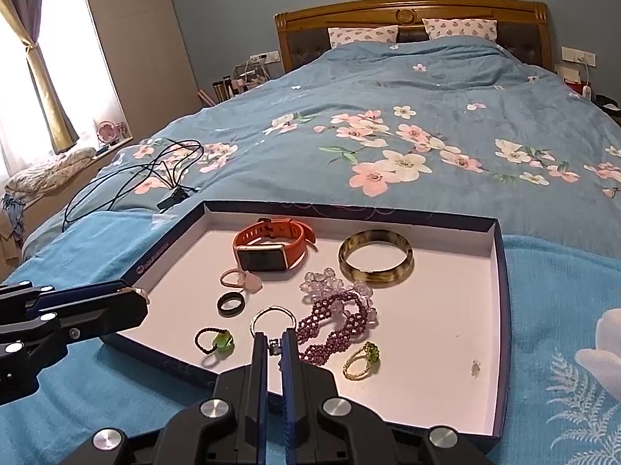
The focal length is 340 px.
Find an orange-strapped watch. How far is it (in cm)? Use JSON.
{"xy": [268, 255], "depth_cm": 28.3}
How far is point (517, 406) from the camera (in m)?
0.146
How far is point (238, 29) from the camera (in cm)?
220.3
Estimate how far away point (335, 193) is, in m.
0.500
